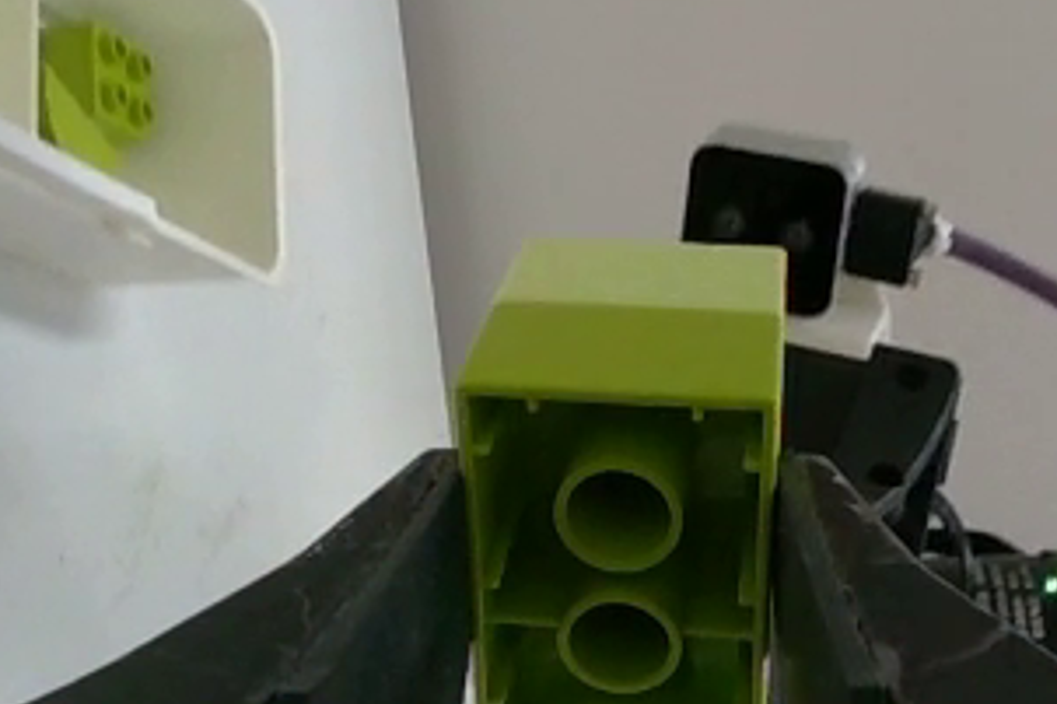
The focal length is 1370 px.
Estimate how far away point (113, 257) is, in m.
0.402
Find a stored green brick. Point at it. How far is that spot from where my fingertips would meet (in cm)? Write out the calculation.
Where the fingertips would meet: pixel (642, 477), depth ≈ 14.9 cm
Stored green brick: pixel (103, 64), depth ≈ 42.7 cm
Ahead = object depth - fingertip depth = 42.7 - 14.9 = 27.8 cm
Right of the fingertips ≈ -18.0 cm
Down from the fingertips ≈ -9.9 cm
Straight-line distance = √(ahead² + right² + down²) = √(27.8² + (-18.0)² + (-9.9)²) = 34.6 cm
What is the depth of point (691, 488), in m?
0.143
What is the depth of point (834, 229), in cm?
34.2
